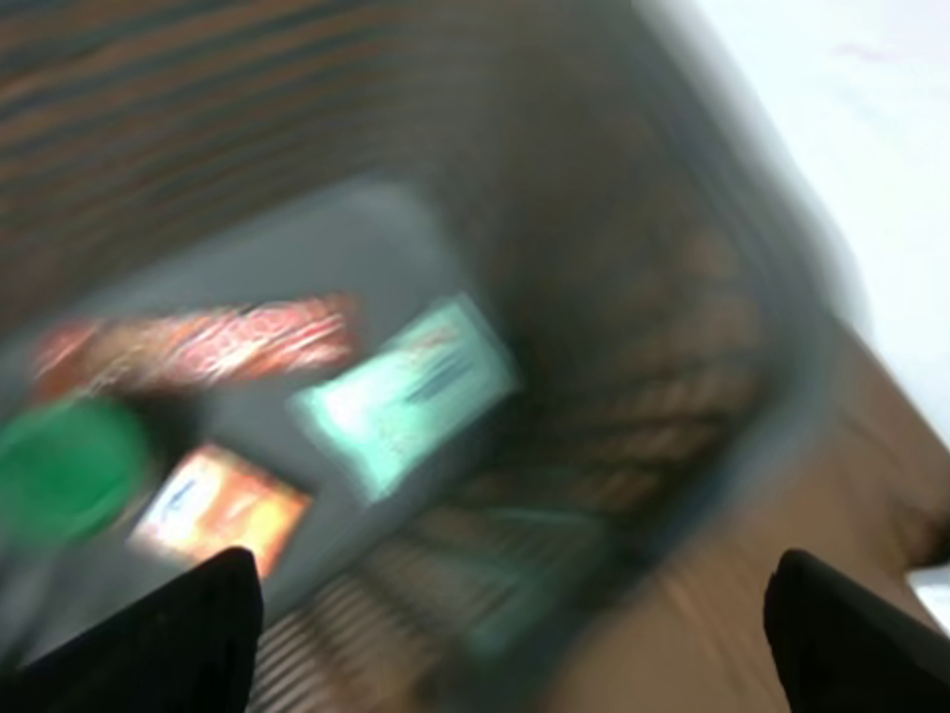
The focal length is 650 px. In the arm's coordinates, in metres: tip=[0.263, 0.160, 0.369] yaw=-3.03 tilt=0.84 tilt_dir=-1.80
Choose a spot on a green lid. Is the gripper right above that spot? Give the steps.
Green lid: at (62, 468)
Where the gripper would land: (310, 570)
Offset right in the picture ~ -0.146 m
Offset up in the picture ~ 0.055 m
Picture right, in the arm's axes = (cos(yaw), sin(yaw)) = (cos(-3.03), sin(-3.03)) = (-0.994, -0.111)
Picture up, in the arm's axes = (-sin(yaw), cos(yaw)) = (0.111, -0.994)
Move = offset right * picture right + offset up * picture up = -0.146 * (-0.994, -0.111) + 0.055 * (0.111, -0.994) = (0.151, -0.038) m
New position = tip + move = (0.263, 0.160) + (0.151, -0.038) = (0.414, 0.122) m
Length of the move = sqrt(0.151**2 + (-0.038)**2) = 0.156 m
Lined up (within 0.02 m)? 0.156 >= 0.02, so no
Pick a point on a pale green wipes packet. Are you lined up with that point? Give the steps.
Pale green wipes packet: at (410, 397)
Where the gripper would land: (310, 570)
Offset right in the picture ~ 0.057 m
Offset up in the picture ~ 0.118 m
Picture right, in the arm's axes = (cos(yaw), sin(yaw)) = (cos(-3.03), sin(-3.03)) = (-0.994, -0.111)
Picture up, in the arm's axes = (-sin(yaw), cos(yaw)) = (0.111, -0.994)
Move = offset right * picture right + offset up * picture up = 0.057 * (-0.994, -0.111) + 0.118 * (0.111, -0.994) = (-0.044, -0.124) m
New position = tip + move = (0.263, 0.160) + (-0.044, -0.124) = (0.219, 0.036) m
Length of the move = sqrt((-0.044)**2 + (-0.124)**2) = 0.132 m
Lined up (within 0.02 m)? 0.132 >= 0.02, so no
